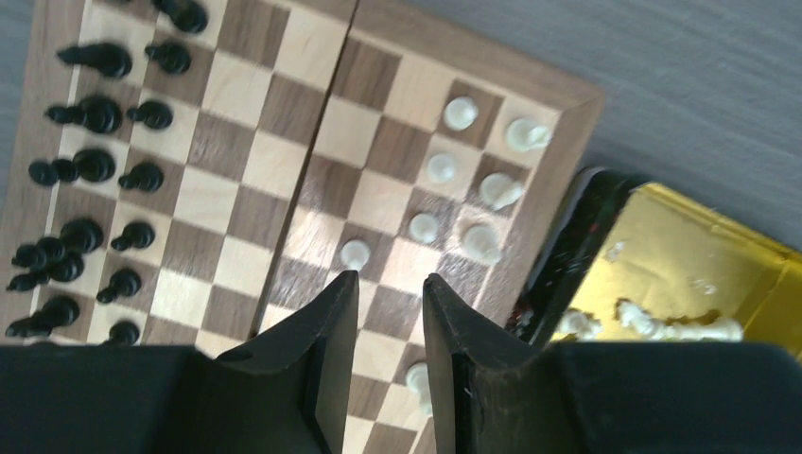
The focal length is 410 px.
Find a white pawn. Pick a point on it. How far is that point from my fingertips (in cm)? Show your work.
Where the fingertips would meet: pixel (387, 281), depth: about 14.9 cm
White pawn: pixel (499, 188), depth: about 21.5 cm
Forward = object depth - fingertip depth = 21.5 - 14.9 = 6.6 cm
Right of the fingertips: about 5.7 cm
Down from the fingertips: about -4.1 cm
Total distance = sqrt(forward^2 + right^2 + down^2) = sqrt(6.6^2 + 5.7^2 + (-4.1)^2) = 9.6 cm
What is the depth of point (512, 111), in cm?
22.1
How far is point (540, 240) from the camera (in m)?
0.243
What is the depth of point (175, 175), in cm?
21.8
